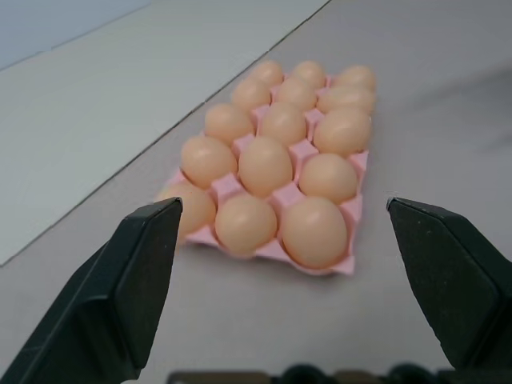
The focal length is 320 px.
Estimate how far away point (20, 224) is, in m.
0.248
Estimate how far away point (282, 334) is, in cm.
17.1
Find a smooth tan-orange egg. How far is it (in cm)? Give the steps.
Position in the image: (314, 227)
Edge pixels: (297, 202), (332, 266)
Apparent span = √((332 − 297)² + (266 − 202)²) = 73 px
Physical span ≈ 4.1 cm
Depth = focal length × physical span / apparent span = 320 × 4.1 / 73 = 18.0 cm
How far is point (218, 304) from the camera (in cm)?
18.7
